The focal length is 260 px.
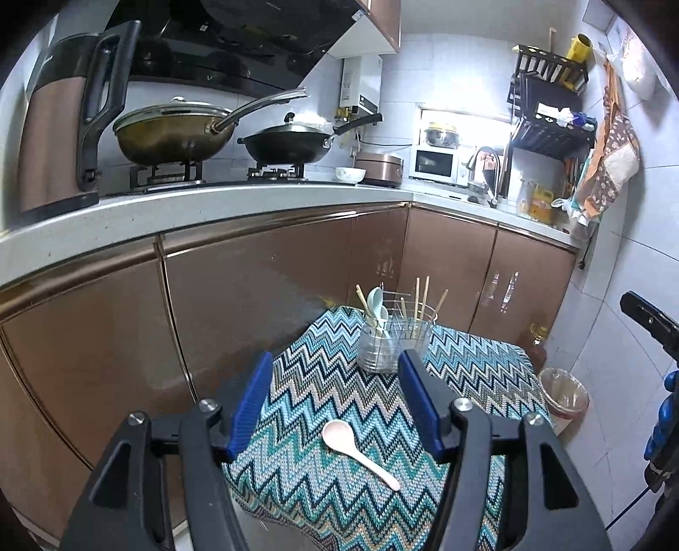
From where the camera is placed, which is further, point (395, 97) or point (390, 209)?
point (395, 97)

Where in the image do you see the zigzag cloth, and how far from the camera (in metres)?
[471, 377], 0.501 metres

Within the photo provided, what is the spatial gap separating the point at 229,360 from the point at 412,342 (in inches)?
13.85

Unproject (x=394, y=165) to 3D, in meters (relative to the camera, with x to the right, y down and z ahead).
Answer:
(0.369, -0.763, 1.504)

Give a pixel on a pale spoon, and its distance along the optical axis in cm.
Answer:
(339, 436), 34.6 cm

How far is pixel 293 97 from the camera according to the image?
369mm

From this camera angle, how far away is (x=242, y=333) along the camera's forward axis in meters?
0.464

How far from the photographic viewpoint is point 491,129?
1.331 meters

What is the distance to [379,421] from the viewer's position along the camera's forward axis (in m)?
0.394

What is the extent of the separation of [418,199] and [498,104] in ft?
3.615

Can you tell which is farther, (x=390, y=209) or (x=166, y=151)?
(x=390, y=209)

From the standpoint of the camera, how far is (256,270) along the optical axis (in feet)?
1.478

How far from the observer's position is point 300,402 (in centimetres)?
42.1

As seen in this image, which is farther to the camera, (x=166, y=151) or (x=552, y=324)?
(x=552, y=324)

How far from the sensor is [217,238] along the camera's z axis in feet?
1.170

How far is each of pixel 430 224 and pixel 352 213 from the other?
0.662 meters

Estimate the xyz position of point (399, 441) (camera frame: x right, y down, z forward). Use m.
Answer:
(0.103, 0.251, 0.355)

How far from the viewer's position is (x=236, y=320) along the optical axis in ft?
1.438

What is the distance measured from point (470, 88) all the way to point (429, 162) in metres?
0.701
